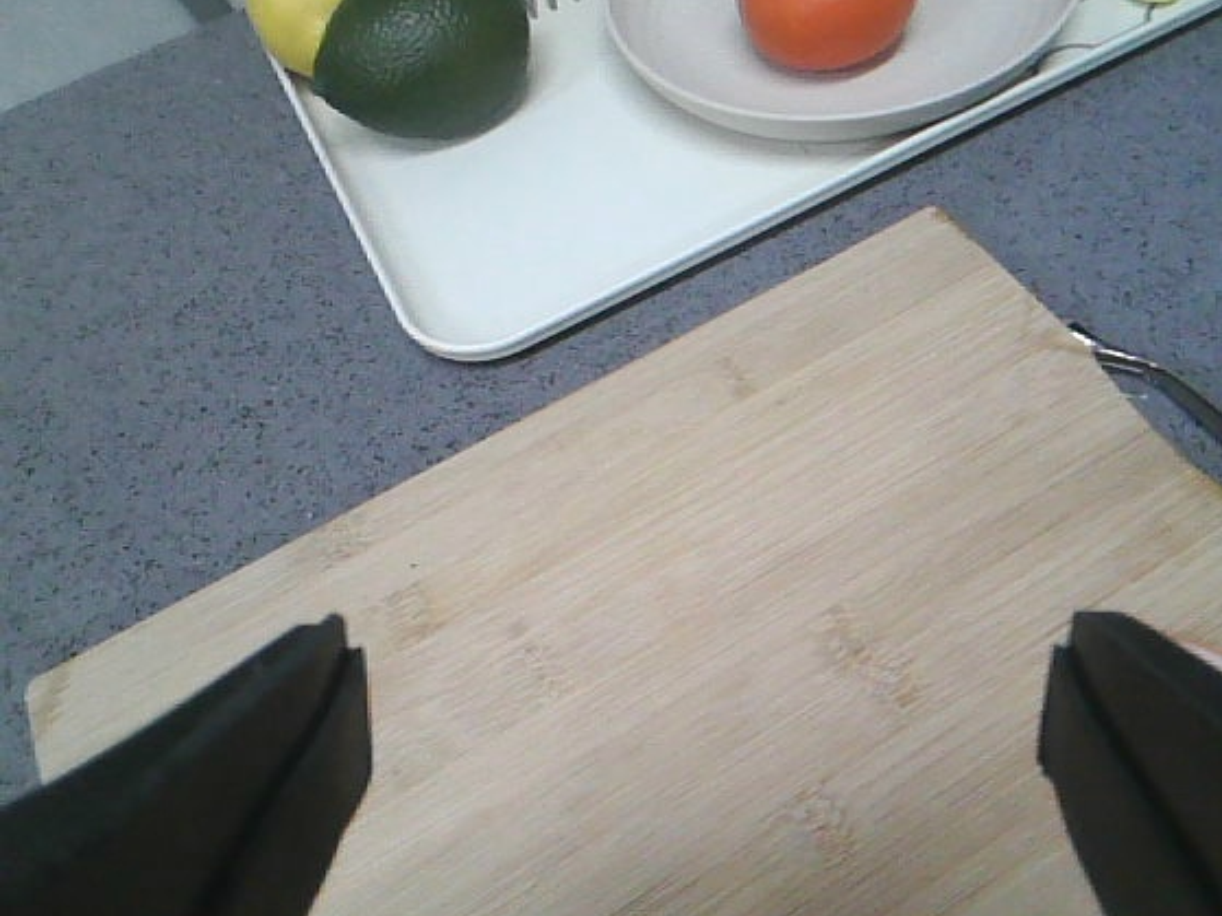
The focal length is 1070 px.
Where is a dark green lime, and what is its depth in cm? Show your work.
Location: (425, 47)
Edge pixels: (320, 50), (527, 50)
Size in pixels = 527 - 320 = 207 px
Physical size: about 7.9 cm
Depth = focal length * physical size / size in pixels = 1070 * 7.9 / 207 = 40.8 cm
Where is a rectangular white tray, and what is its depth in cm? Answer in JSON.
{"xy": [508, 235], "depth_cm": 41.8}
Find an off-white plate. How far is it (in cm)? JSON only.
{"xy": [984, 20], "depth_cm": 44.9}
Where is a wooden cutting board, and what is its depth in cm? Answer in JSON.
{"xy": [711, 632], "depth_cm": 30.1}
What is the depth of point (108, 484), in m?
0.378
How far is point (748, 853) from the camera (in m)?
0.267
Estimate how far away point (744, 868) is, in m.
0.265
